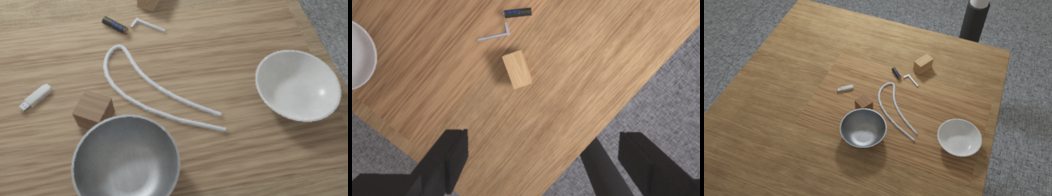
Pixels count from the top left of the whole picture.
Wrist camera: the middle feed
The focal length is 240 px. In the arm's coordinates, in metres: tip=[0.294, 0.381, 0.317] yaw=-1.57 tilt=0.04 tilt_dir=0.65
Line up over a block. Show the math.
Block: pixel (517, 69)
Going straight down, the gripper lands at: (535, 67)
Error right in the picture ≈ -0.031 m
Error up in the picture ≈ 0.002 m
Picture right, in the arm's axes = (cos(yaw), sin(yaw)) = (cos(-1.57), sin(-1.57)) = (0.001, -1.000)
Picture up, in the arm's axes = (-sin(yaw), cos(yaw)) = (1.000, 0.001)
Move = error right × picture right + error up × picture up = -0.031 × (0.001, -1.000) + 0.002 × (1.000, 0.001) = (0.002, 0.031) m
New position = tip + move = (0.294, 0.381) + (0.002, 0.031) = (0.296, 0.412) m
Length of the move = √(0.002² + 0.031²) = 0.031 m
Already lined up (within 0.02 m)? 0.031 ≥ 0.02, so no
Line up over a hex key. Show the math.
Hex key: pixel (496, 35)
Going straight down, the gripper lands at: (535, 67)
Error right in the picture ≈ -0.072 m
Error up in the picture ≈ 0.059 m
Picture right, in the arm's axes = (cos(yaw), sin(yaw)) = (cos(-1.57), sin(-1.57)) = (0.001, -1.000)
Picture up, in the arm's axes = (-sin(yaw), cos(yaw)) = (1.000, 0.001)
Move = error right × picture right + error up × picture up = -0.072 × (0.001, -1.000) + 0.059 × (1.000, 0.001) = (0.059, 0.072) m
New position = tip + move = (0.294, 0.381) + (0.059, 0.072) = (0.353, 0.453) m
Length of the move = √(0.059² + 0.072²) = 0.093 m
Already lined up (within 0.02 m)? 0.093 ≥ 0.02, so no
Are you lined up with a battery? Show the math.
Battery: pixel (517, 12)
Going straight down, the gripper lands at: (535, 67)
Error right in the picture ≈ -0.033 m
Error up in the picture ≈ 0.099 m
Picture right, in the arm's axes = (cos(yaw), sin(yaw)) = (cos(-1.57), sin(-1.57)) = (0.001, -1.000)
Picture up, in the arm's axes = (-sin(yaw), cos(yaw)) = (1.000, 0.001)
Move = error right × picture right + error up × picture up = -0.033 × (0.001, -1.000) + 0.099 × (1.000, 0.001) = (0.099, 0.033) m
New position = tip + move = (0.294, 0.381) + (0.099, 0.033) = (0.393, 0.414) m
Length of the move = √(0.099² + 0.033²) = 0.104 m
Lined up (within 0.02 m)? 0.104 ≥ 0.02, so no
